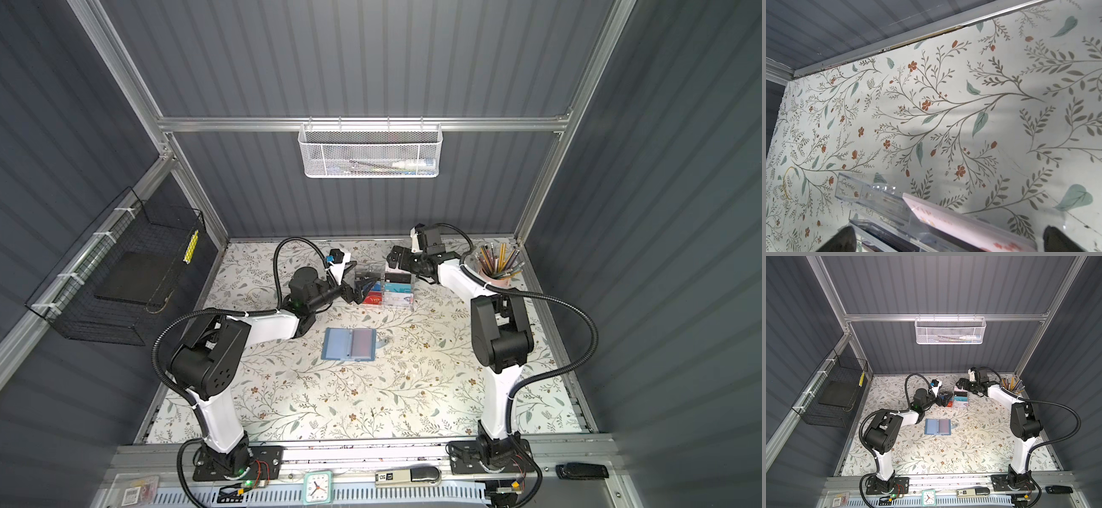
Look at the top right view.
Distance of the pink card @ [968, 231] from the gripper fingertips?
Roughly 0.8 inches
